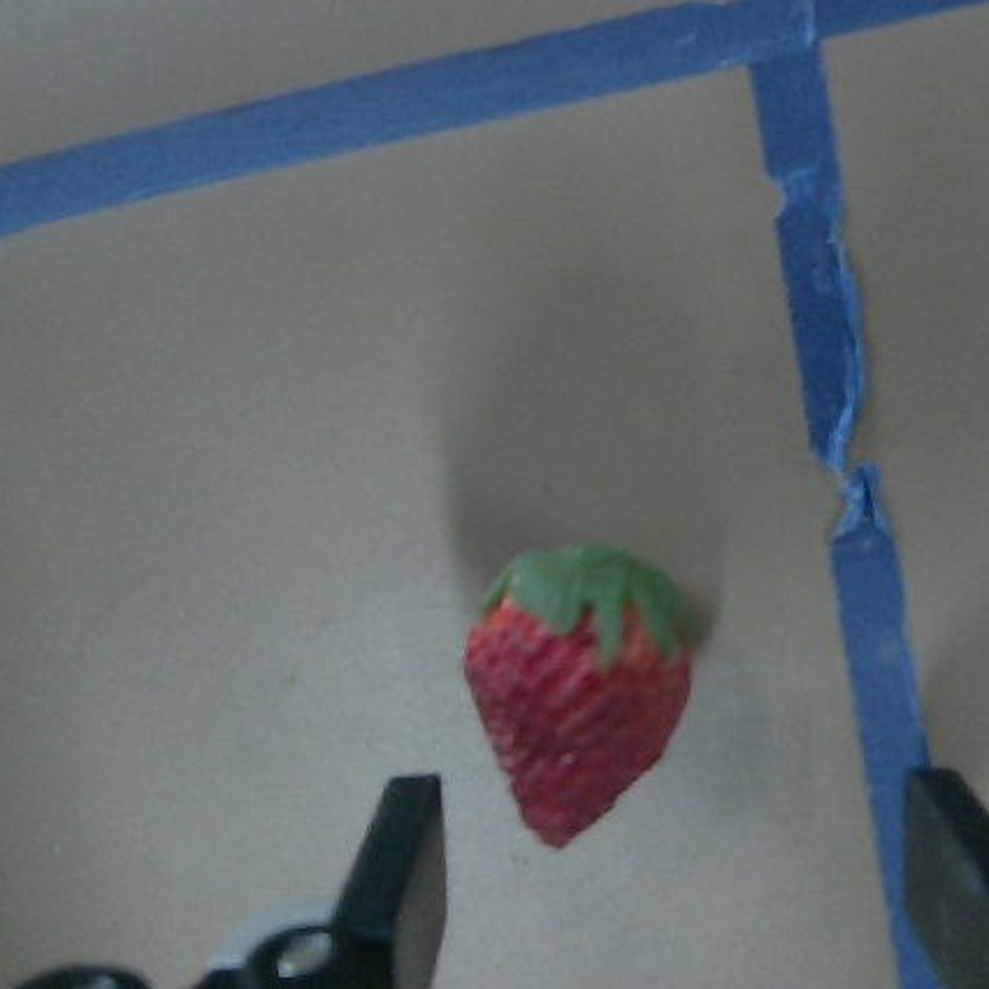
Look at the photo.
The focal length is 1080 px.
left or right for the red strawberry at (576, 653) left
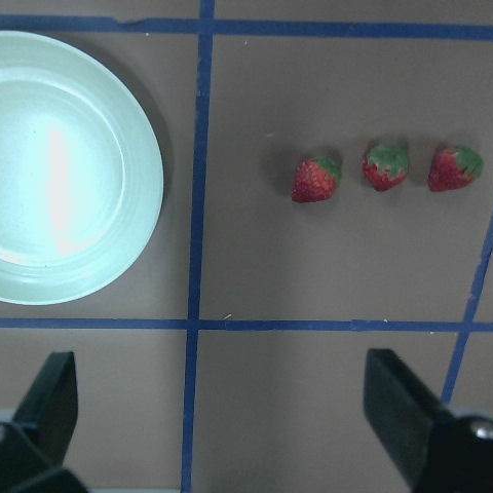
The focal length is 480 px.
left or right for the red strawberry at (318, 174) right
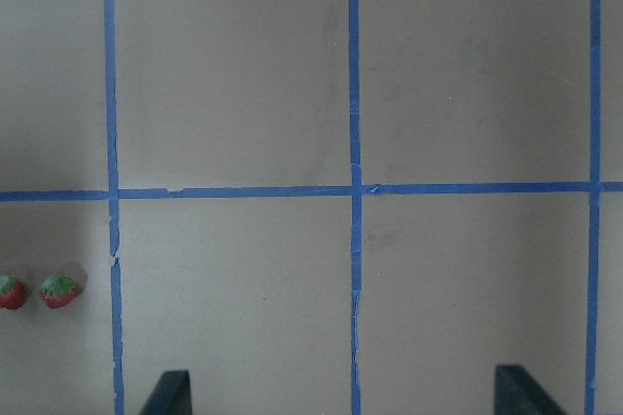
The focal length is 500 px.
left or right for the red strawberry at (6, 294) left
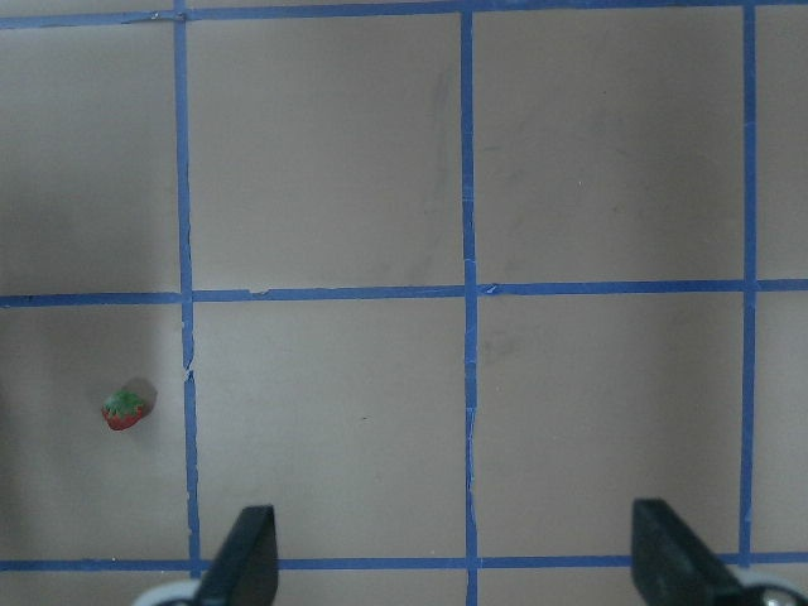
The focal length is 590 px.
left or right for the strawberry left
